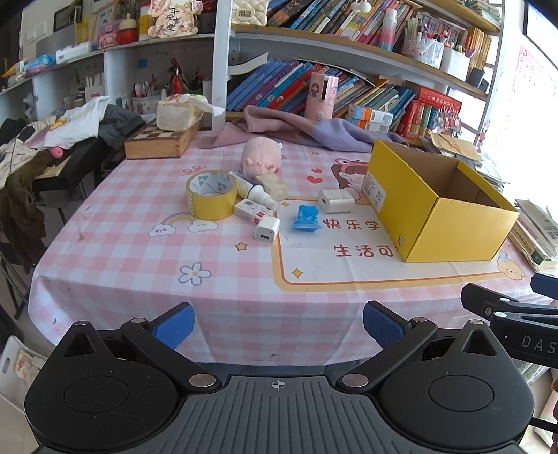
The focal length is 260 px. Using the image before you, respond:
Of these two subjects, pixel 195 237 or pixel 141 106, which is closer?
pixel 195 237

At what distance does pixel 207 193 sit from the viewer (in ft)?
1.467

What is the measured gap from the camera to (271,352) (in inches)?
14.42

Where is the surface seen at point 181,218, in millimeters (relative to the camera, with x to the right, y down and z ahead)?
(-154, -37, 388)

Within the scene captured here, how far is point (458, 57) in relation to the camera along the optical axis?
1.777 feet

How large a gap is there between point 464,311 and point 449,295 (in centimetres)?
6.7

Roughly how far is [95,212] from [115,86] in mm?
643

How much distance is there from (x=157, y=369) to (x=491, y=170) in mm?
951

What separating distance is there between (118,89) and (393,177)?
94.7 cm

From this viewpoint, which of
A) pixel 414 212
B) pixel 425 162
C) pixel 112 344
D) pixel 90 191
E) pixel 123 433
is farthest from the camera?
pixel 90 191

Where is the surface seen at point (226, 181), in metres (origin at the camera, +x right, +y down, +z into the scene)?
(-0.092, -0.103, 0.430)

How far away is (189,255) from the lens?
1.081 feet

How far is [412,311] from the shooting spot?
12.64 inches

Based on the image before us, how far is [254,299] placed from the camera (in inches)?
11.51

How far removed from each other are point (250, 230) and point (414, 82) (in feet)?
3.251

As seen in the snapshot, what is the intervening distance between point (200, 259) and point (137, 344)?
10.30 inches

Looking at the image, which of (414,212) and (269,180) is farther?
(269,180)

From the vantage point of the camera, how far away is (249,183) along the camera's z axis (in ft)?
1.385

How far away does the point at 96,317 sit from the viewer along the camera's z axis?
305mm

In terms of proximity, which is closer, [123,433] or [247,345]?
[123,433]

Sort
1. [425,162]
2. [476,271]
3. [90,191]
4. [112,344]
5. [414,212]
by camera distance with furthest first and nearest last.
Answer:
[90,191] → [425,162] → [476,271] → [414,212] → [112,344]

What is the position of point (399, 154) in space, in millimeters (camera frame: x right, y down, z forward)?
(241, -176, 470)

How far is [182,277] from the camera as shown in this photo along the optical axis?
11.89 inches
